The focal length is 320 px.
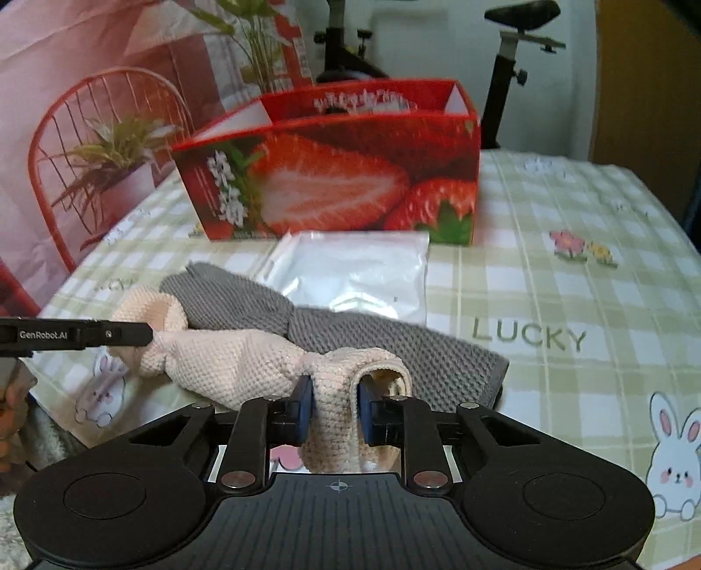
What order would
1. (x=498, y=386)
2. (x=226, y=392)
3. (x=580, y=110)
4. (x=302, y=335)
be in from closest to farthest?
(x=498, y=386) → (x=226, y=392) → (x=302, y=335) → (x=580, y=110)

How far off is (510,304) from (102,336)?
0.990 ft

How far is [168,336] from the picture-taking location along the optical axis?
0.230 m

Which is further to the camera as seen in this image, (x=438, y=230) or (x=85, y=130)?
(x=85, y=130)

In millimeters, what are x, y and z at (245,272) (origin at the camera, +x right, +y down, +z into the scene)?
(-92, -35, 326)

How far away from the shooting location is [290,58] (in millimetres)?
813

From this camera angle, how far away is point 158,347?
0.230 metres

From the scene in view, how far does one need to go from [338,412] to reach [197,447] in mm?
60

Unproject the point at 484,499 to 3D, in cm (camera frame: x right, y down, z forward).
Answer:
(2.7, 3.5, 4.8)

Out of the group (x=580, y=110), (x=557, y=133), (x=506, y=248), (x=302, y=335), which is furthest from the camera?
(x=557, y=133)

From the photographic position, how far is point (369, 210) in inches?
11.70

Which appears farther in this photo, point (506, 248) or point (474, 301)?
point (506, 248)

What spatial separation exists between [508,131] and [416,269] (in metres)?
1.195

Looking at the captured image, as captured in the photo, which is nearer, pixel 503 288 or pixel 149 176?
pixel 503 288

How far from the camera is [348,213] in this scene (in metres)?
0.305

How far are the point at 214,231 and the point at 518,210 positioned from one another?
0.362 metres

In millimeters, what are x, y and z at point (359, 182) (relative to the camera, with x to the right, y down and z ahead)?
(22, -110, 277)

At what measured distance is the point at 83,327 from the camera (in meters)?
0.162

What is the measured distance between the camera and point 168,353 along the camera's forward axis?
0.750 feet

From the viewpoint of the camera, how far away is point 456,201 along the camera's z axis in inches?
10.41

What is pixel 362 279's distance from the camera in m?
0.272

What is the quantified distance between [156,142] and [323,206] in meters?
0.560

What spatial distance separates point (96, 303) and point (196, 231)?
17.2 centimetres
